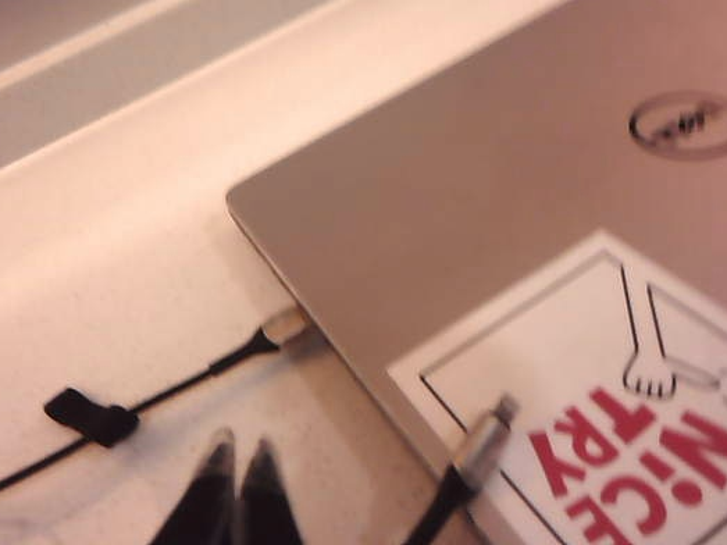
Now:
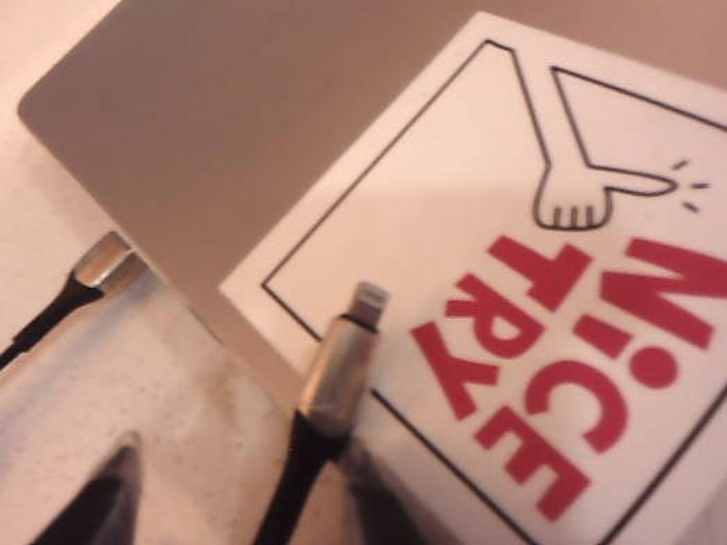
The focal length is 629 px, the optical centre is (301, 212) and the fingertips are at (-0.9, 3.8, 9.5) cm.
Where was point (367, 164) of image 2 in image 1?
[506, 314]
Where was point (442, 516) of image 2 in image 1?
out of view
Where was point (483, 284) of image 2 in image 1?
[581, 415]
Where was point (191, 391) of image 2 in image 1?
[336, 437]
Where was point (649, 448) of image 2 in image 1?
[676, 540]
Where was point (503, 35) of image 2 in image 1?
[616, 250]
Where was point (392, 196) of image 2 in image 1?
[524, 341]
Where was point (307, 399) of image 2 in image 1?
[461, 461]
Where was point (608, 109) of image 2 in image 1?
[682, 323]
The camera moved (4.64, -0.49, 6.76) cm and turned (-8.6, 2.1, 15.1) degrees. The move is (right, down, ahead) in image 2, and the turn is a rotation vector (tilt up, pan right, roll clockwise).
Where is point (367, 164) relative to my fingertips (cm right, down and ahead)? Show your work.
Match in image 1: (506, 314)
Lens distortion: small
Corrected for the turn = (506, 314) rotated by (8.6, -2.1, -15.1) degrees = (487, 166)
Disparity in x = 487 - 367 = 120 px
Pixels from centre = 487 - 301 = 186 px
Depth = (focal length · move right - pixels from centre · move ahead) / disparity = (629 · 4.64 - 186 · 6.76) / 120 = (2918.56 - 1257.36) / 120 = 1661.2 / 120 = 13.8 cm
Right of the camera = (x - centre x) · depth / focal length = (367 - 301) · 13.8 / 629 = 1.4 cm
Down from the camera = (y - centre y) · depth / focal length = (164 - 212) · 13.8 / 629 = -1.1 cm
From the fingertips = (right, down, depth) - fingertips = (1.4, -1.1, 13.8) - (-0.9, 3.8, 9.5) = (2.3, -4.9, 4.3) cm
Between the fingers? no
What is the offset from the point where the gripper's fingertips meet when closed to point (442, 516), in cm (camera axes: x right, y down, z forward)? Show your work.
Match in image 1: out of view, so can't triangulate
Depth by eye ≈ 9.8 cm
Right of the camera = (x - centre x) · depth / focal length = (442 - 301) · 9.8 / 629 = 2.2 cm
Down from the camera = (y - centre y) · depth / focal length = (516 - 212) · 9.8 / 629 = 4.7 cm
From the fingertips = (right, down, depth) - fingertips = (2.2, 4.7, 9.8) - (-0.9, 3.8, 9.5) = (3.1, 0.9, 0.3) cm
Between the fingers? maybe
